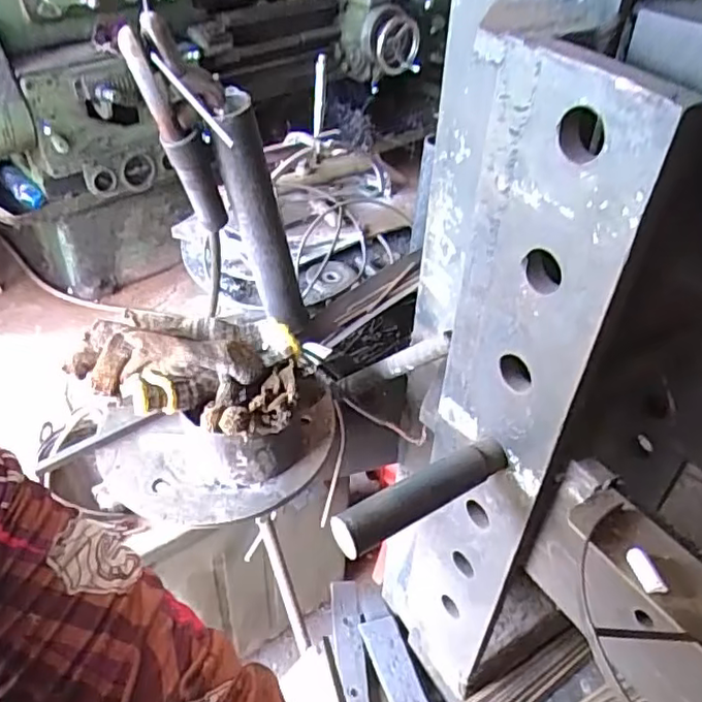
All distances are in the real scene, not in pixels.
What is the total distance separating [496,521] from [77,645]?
1.319 ft

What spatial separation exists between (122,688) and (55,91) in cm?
190.1

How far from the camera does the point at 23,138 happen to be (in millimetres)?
1725

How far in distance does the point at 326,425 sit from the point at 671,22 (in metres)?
0.439

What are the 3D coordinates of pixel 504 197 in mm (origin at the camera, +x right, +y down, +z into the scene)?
(105, -105, 441)

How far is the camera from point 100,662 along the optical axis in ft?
0.927

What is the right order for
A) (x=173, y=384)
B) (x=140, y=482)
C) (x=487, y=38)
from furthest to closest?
(x=140, y=482) → (x=173, y=384) → (x=487, y=38)

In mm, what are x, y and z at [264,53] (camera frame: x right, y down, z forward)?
(-311, -1074, 2297)

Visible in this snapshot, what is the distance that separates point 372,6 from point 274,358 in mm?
2354

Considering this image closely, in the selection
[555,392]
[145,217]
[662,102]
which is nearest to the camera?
[662,102]

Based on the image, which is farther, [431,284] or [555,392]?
[431,284]

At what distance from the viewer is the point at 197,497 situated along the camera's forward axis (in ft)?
1.949

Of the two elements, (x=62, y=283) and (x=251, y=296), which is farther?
(x=62, y=283)

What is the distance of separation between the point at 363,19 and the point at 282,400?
2252 mm

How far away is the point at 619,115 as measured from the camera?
1.141ft

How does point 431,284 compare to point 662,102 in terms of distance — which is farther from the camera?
point 431,284

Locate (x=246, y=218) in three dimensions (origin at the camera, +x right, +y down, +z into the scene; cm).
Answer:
(-11.2, -14.2, 68.0)

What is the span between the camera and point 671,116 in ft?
1.069

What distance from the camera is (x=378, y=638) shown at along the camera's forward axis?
1.069 m

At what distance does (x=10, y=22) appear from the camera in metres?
1.746

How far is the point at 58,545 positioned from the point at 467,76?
0.458m

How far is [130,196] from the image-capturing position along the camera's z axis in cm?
210.6

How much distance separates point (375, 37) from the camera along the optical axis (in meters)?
2.447
